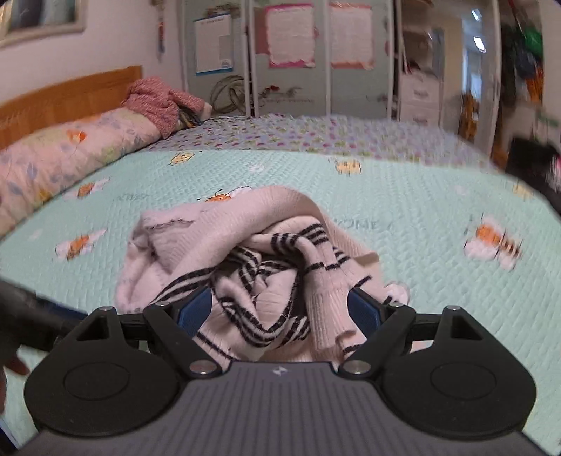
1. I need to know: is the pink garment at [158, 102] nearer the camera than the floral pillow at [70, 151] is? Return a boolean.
False
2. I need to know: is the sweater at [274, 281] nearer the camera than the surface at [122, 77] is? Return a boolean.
True
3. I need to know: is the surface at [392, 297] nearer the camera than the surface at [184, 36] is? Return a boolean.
True
